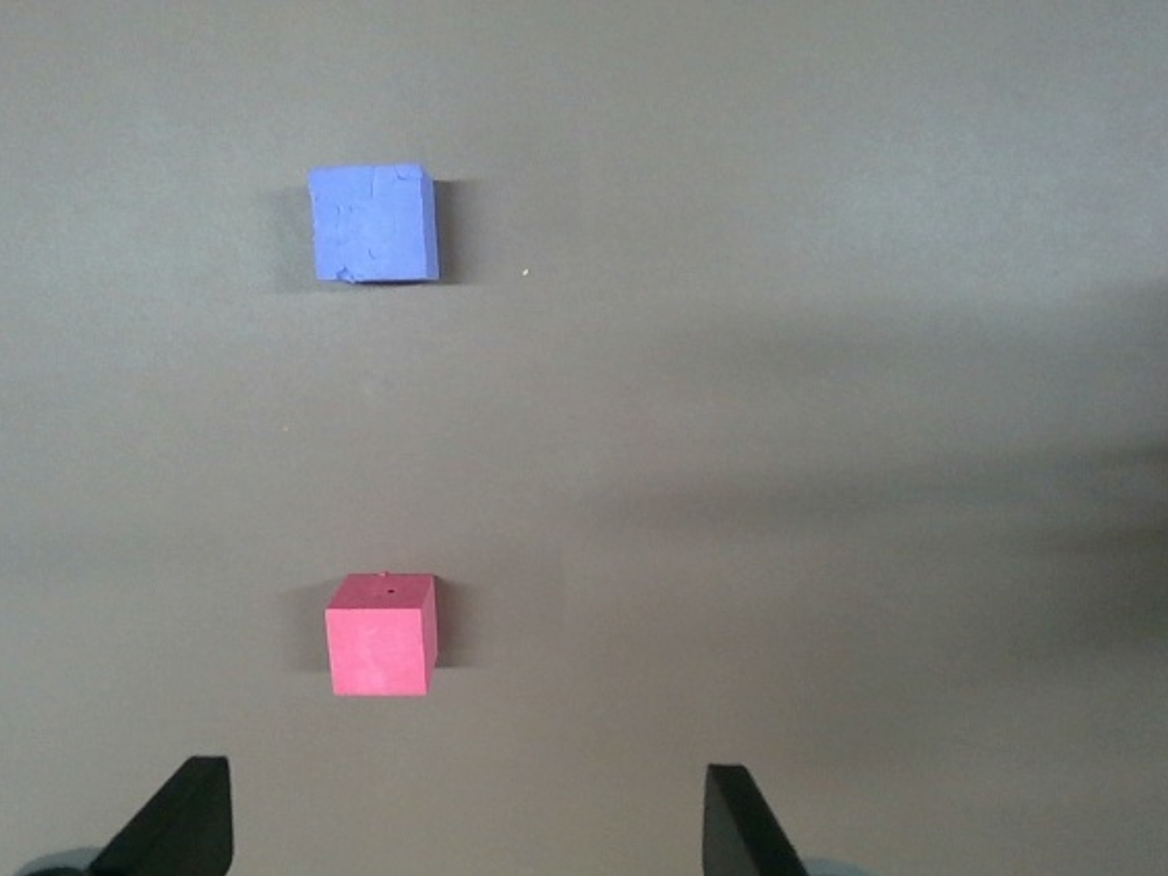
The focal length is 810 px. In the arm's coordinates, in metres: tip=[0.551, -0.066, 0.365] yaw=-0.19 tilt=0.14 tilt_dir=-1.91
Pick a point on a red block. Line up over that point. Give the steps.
Red block: pixel (384, 636)
Spot straight below the gripper: (516, 474)
Offset right in the image ≈ -0.081 m
Offset up in the image ≈ -0.091 m
Image right, in the arm's axes = (cos(yaw), sin(yaw)) = (cos(-0.19), sin(-0.19)) = (0.982, -0.189)
Image up, in the arm's axes = (-sin(yaw), cos(yaw)) = (0.189, 0.982)
Move = offset right × image right + offset up × image up = -0.081 × (0.982, -0.189) + (-0.091) × (0.189, 0.982) = (-0.097, -0.074) m
Goal = tip + move = (0.551, -0.066) + (-0.097, -0.074) = (0.454, -0.140) m
Distance to move = √((-0.097)² + (-0.074)²) = 0.122 m
Lined up before moving (within 0.02 m)? 0.122 ≥ 0.02, so no
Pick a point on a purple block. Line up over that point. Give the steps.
Purple block: pixel (373, 226)
Spot straight below the gripper: (516, 474)
Offset right in the image ≈ -0.072 m
Offset up in the image ≈ 0.149 m
Image right, in the arm's axes = (cos(yaw), sin(yaw)) = (cos(-0.19), sin(-0.19)) = (0.982, -0.189)
Image up, in the arm's axes = (-sin(yaw), cos(yaw)) = (0.189, 0.982)
Move = offset right × image right + offset up × image up = -0.072 × (0.982, -0.189) + 0.149 × (0.189, 0.982) = (-0.043, 0.160) m
Goal = tip + move = (0.551, -0.066) + (-0.043, 0.160) = (0.508, 0.094) m
Distance to move = √((-0.043)² + 0.160²) = 0.166 m
Lined up before moving (within 0.02 m)? 0.166 ≥ 0.02, so no
